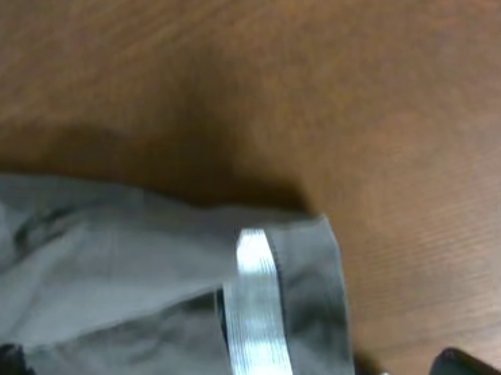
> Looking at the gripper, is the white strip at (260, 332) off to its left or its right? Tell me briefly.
Confirmed: right.
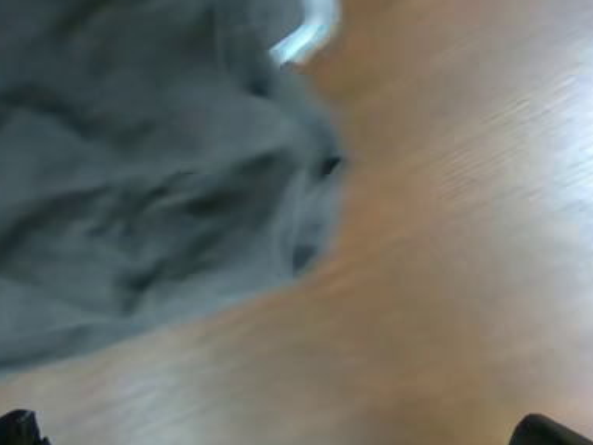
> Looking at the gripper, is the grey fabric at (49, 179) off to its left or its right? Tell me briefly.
Confirmed: left.
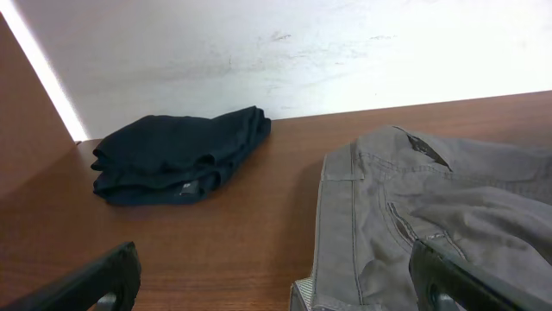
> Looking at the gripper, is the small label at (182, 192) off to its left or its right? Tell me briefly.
Confirmed: left.
